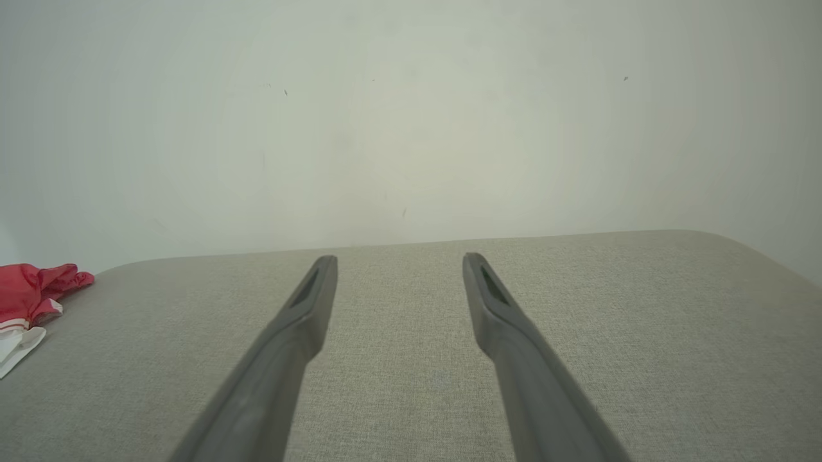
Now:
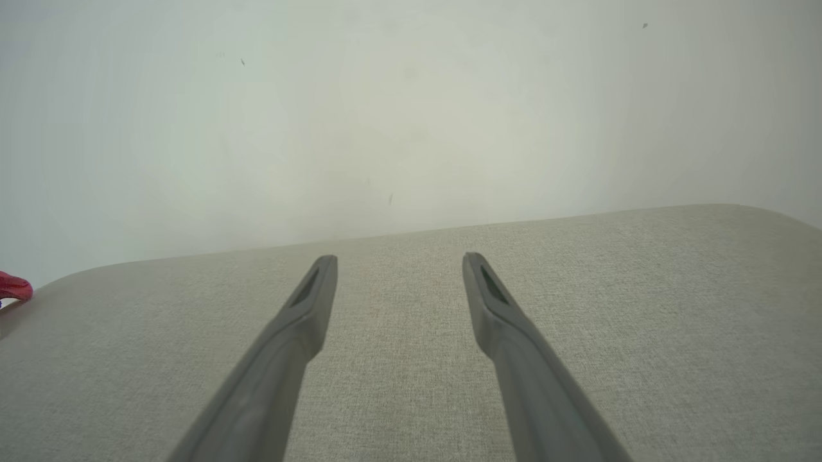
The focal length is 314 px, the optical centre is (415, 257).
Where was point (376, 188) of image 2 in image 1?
[390, 203]
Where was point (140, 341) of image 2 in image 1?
[204, 319]
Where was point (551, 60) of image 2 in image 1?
[544, 103]
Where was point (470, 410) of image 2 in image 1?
[466, 369]
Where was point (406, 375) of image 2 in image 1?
[419, 345]
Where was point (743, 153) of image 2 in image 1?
[709, 185]
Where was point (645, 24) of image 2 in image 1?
[623, 76]
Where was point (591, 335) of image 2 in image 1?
[557, 323]
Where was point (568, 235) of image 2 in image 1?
[551, 250]
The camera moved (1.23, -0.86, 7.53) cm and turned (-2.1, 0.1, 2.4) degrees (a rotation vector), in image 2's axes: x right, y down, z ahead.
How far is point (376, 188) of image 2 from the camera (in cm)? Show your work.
In image 1: (390, 203)
Lens distortion: small
Corrected for the turn = (390, 203) rotated by (2.1, -0.1, -2.4) degrees = (387, 192)
Shift in x = 387 - 376 = 11 px
Pixels from centre = 387 - 415 = -28 px
Depth = (focal length × move right - pixels from centre × move ahead) / shift = (314 × 1.23 - (-28) × 7.53) / 11 = (386.22 - (-210.84)) / 11 = 597.06 / 11 = 54.3 cm
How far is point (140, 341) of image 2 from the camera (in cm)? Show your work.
In image 1: (204, 319)
Lens distortion: too large to triangulate
Depth ≈ 26.8 cm
